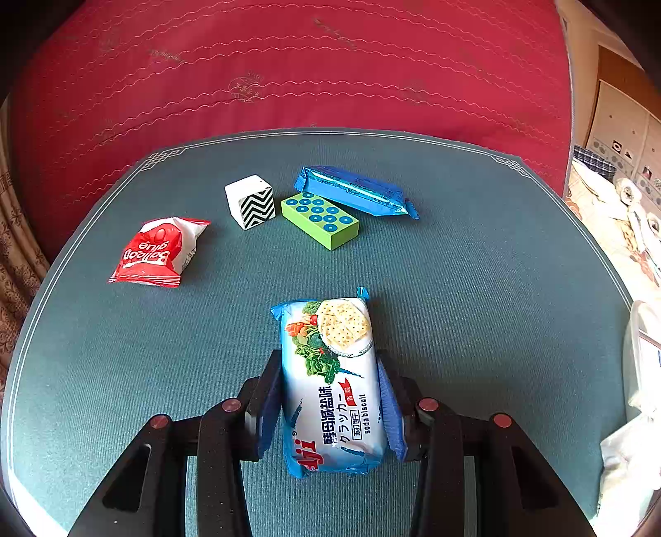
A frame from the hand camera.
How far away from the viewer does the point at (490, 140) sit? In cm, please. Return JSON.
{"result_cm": 42.4}
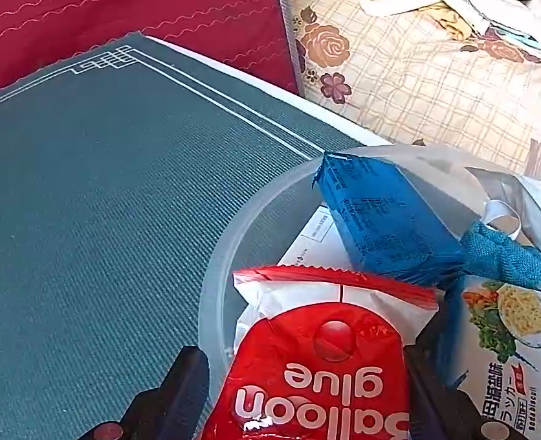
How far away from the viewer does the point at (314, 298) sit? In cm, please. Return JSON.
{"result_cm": 11.8}
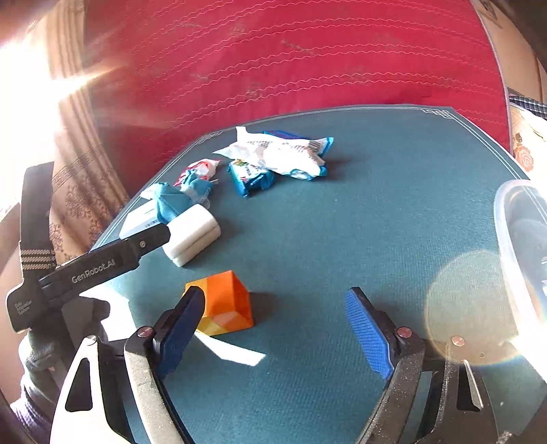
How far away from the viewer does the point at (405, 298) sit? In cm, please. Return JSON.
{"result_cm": 12.6}
